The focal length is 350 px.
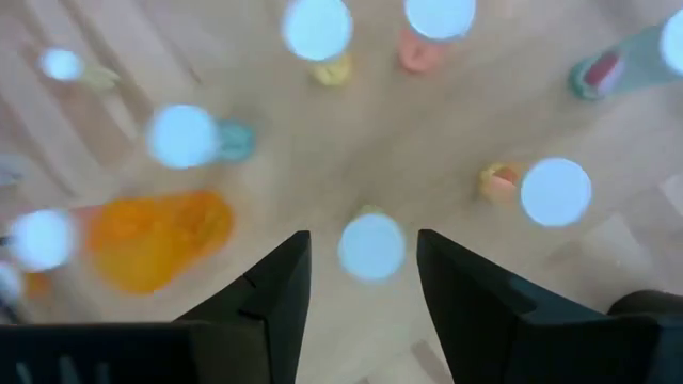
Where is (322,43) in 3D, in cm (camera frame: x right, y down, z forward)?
(-0.6, -5.7, 13.5)

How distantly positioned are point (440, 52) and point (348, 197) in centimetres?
9.3

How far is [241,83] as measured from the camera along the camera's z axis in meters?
0.200

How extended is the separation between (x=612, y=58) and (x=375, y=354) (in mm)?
198

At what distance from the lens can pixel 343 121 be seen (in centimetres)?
19.7

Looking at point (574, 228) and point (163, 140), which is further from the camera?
point (574, 228)

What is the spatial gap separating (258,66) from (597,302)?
37.1 cm

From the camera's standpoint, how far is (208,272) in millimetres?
213

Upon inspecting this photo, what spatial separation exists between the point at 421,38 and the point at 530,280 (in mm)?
294

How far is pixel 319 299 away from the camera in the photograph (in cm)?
20.9

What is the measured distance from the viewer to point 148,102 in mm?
358

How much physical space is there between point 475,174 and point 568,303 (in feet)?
0.450

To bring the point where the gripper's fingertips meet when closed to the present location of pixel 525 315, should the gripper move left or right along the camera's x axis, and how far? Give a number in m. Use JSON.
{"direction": "right", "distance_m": 0.022}

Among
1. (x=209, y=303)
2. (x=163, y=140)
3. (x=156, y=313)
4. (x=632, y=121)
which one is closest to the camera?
(x=209, y=303)

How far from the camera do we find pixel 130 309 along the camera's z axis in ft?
0.722

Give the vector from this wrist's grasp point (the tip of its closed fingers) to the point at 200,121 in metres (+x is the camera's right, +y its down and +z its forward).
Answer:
(-0.068, -0.047, 0.033)

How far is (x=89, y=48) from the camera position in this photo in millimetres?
359

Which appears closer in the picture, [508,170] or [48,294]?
[508,170]

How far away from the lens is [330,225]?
204 millimetres

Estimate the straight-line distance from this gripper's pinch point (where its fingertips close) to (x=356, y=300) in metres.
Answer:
0.109

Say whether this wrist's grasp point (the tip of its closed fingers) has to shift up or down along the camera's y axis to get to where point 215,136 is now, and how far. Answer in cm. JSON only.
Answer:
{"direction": "up", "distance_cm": 4.1}

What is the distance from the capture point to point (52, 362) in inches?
1.35

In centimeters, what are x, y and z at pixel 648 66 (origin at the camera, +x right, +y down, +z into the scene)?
(12.4, -4.9, 13.8)

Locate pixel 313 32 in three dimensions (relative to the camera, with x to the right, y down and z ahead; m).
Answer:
(-0.010, -0.061, 0.134)

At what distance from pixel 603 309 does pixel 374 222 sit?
0.327 meters

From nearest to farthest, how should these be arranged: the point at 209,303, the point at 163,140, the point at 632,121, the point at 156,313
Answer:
the point at 209,303, the point at 163,140, the point at 632,121, the point at 156,313

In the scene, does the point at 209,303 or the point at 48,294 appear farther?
the point at 48,294
